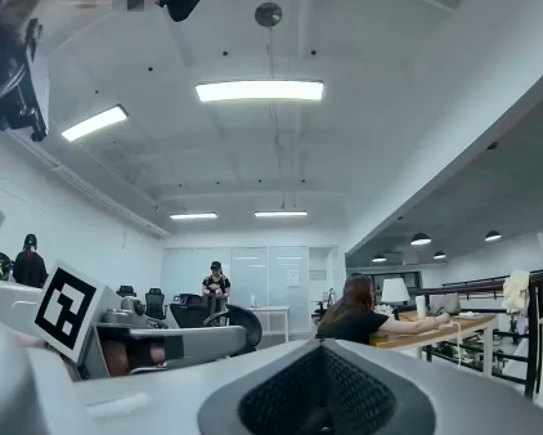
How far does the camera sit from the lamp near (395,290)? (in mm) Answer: Estimated at 1084 millimetres.
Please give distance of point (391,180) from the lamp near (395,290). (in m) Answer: Roughly 2.042 metres in a straight line.
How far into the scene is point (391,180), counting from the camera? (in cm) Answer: The camera is 253.4 centimetres from point (391,180).
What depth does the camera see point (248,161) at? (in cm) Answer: It's about 419.8 centimetres away.
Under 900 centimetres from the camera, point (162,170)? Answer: yes
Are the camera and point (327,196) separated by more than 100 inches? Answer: yes
